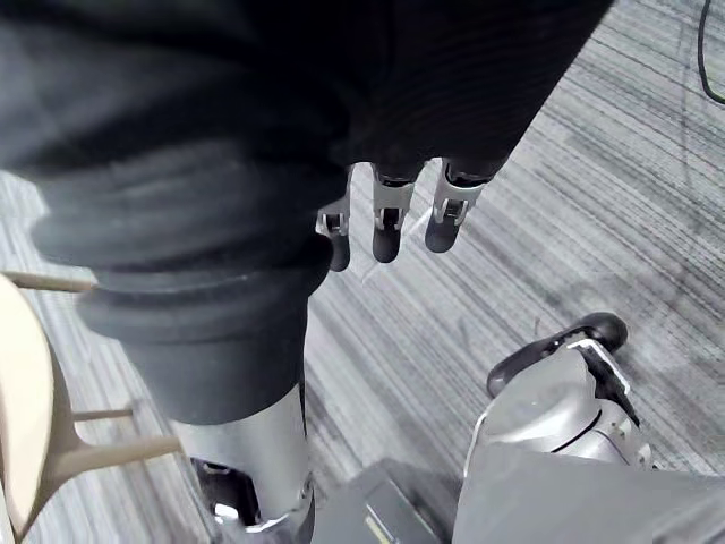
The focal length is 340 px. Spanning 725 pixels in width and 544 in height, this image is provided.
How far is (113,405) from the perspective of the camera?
2.858ft

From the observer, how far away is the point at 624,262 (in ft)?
1.512

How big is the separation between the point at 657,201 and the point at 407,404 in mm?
456

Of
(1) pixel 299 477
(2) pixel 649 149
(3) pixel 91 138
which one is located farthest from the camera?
(2) pixel 649 149

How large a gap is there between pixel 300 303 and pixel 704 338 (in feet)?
1.902

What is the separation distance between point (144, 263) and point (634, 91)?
66.1 centimetres

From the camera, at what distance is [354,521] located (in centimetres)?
42.4

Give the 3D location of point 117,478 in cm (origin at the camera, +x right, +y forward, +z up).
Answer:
(-58.0, 83.9, -47.6)

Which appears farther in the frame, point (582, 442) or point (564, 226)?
point (564, 226)

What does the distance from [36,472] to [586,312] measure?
66.7 centimetres

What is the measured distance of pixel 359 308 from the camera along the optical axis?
61.5cm

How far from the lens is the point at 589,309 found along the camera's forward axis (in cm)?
47.1

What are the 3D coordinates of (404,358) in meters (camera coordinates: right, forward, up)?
(0.088, 0.569, -0.121)

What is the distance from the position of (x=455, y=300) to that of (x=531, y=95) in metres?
0.496

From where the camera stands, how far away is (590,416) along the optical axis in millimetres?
226

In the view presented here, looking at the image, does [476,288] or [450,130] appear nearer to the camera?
[450,130]

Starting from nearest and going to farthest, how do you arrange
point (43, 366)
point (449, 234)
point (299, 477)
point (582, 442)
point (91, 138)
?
point (91, 138)
point (299, 477)
point (449, 234)
point (582, 442)
point (43, 366)

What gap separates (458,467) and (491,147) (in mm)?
538

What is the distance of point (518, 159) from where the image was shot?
1.728 ft

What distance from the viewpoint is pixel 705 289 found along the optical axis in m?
0.424

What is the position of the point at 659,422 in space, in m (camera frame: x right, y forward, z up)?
(0.391, 0.427, -0.173)

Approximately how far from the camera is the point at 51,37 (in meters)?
0.033

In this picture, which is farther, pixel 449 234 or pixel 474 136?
pixel 449 234
